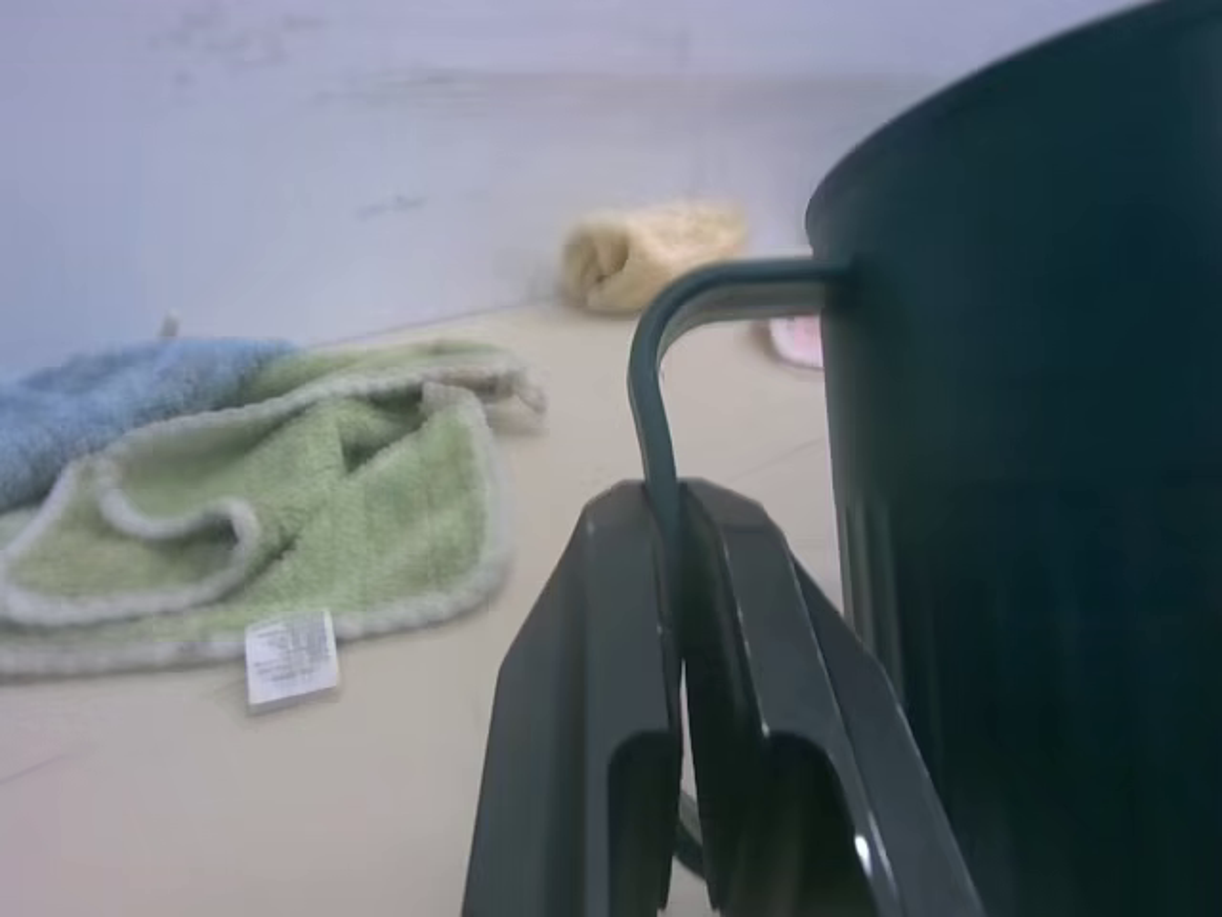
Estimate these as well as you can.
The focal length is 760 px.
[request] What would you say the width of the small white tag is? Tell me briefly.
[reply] Close to 2.5 centimeters.
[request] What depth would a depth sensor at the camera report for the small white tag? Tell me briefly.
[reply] Roughly 21.2 centimeters from the viewpoint.
